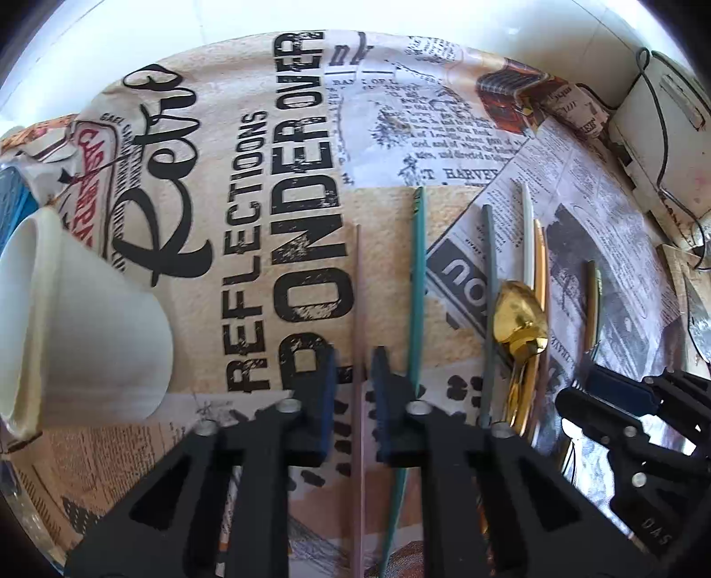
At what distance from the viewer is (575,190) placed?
0.182 meters

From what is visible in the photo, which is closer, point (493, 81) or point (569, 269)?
point (569, 269)

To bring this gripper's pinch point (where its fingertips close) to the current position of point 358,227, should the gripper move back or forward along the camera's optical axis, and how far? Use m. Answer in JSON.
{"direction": "forward", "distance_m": 0.021}

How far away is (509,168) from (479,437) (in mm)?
200

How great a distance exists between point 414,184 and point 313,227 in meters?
0.071

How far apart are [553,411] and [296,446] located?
15.0 centimetres

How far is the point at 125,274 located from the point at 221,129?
5.34 inches

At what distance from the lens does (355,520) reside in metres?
0.099

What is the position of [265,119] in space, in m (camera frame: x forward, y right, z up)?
(0.182, -0.073, 0.134)

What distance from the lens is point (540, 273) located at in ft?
0.474

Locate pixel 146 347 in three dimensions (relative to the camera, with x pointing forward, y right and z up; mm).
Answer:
(97, -97, -28)

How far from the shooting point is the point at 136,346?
8.9 centimetres

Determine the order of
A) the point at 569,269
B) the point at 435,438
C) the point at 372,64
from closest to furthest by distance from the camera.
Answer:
the point at 435,438 < the point at 569,269 < the point at 372,64

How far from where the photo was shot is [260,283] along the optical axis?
0.451ft

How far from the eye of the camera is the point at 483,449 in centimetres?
6.1

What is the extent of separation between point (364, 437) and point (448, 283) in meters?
0.091

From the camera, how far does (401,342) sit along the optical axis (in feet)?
0.433

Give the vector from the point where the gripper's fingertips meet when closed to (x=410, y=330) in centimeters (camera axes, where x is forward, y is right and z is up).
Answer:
(0.3, 2.8, 1.3)

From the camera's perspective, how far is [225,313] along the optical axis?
0.430 feet

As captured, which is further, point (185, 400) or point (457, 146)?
point (457, 146)

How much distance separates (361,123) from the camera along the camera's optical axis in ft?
0.600

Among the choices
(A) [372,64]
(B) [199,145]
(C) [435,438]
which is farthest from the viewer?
(A) [372,64]

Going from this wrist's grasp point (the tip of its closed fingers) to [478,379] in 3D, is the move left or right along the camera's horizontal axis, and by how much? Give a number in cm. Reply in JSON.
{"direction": "right", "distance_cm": 6.4}

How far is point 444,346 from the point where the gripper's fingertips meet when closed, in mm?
45

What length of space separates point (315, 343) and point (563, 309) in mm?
156

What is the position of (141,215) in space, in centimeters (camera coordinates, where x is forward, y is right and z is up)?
(14.8, -15.6, 5.2)

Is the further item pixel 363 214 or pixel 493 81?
pixel 493 81
